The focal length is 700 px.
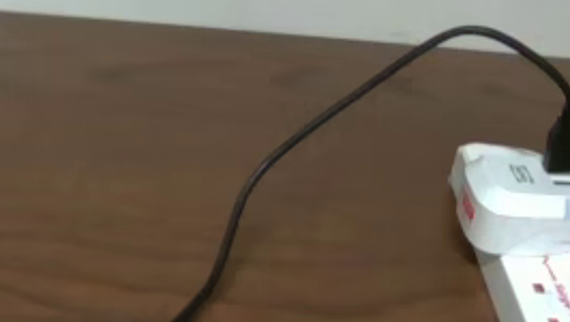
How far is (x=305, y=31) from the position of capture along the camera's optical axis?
612 mm

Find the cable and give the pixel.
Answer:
(230, 239)

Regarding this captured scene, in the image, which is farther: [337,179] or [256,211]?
[337,179]

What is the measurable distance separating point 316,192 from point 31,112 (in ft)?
0.669

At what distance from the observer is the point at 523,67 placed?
0.591m

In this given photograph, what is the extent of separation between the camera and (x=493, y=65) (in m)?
0.590

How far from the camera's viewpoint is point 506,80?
1.862 ft

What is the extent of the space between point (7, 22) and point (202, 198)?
0.298m

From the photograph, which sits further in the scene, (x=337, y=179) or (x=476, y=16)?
(x=476, y=16)

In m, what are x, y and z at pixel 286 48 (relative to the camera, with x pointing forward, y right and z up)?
(0.588, 0.001, 0.096)

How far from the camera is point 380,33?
61.3cm

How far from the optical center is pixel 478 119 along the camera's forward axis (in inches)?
19.97

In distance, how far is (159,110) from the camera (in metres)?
0.483

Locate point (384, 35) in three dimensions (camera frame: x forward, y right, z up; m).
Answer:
(0.615, 0.088, 0.111)

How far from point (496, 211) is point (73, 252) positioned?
210 millimetres

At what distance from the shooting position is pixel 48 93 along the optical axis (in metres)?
0.491

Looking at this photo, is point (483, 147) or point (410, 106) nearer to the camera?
point (483, 147)

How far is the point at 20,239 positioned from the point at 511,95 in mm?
376
